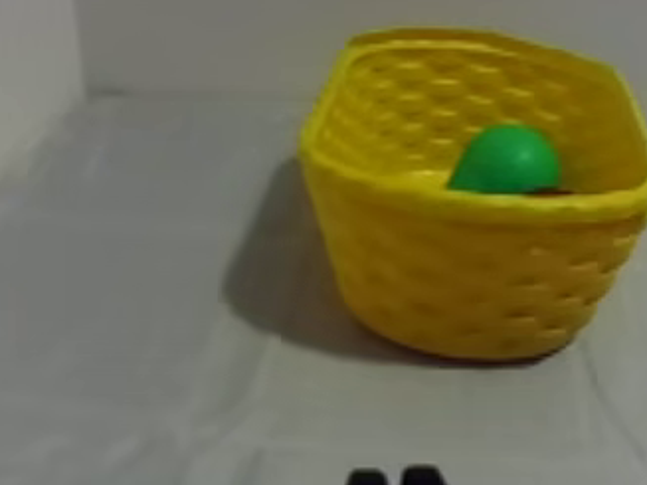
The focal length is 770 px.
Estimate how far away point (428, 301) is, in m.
0.375
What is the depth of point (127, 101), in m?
0.703
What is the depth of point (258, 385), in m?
0.394
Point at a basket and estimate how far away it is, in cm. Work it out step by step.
Location: (475, 272)
Edges: (302, 151), (636, 239)
Size in pixels = √((636 - 302)² + (239 - 151)²) = 345 px
Real size ≈ 16.6 cm
Distance from the camera = focal length × real size / size in pixels = 770 × 16.6 / 345 = 37.0 cm
